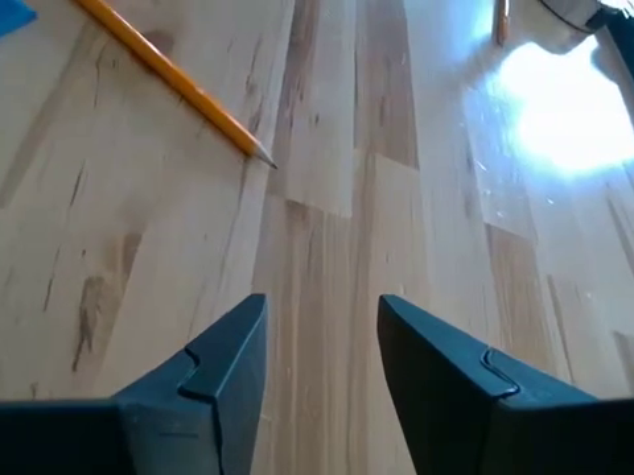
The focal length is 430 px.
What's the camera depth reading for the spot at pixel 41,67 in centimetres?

around 15.9 centimeters

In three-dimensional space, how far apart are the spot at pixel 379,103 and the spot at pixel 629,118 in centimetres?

around 32.8 centimeters

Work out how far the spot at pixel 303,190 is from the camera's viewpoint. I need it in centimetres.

around 19.3 centimeters

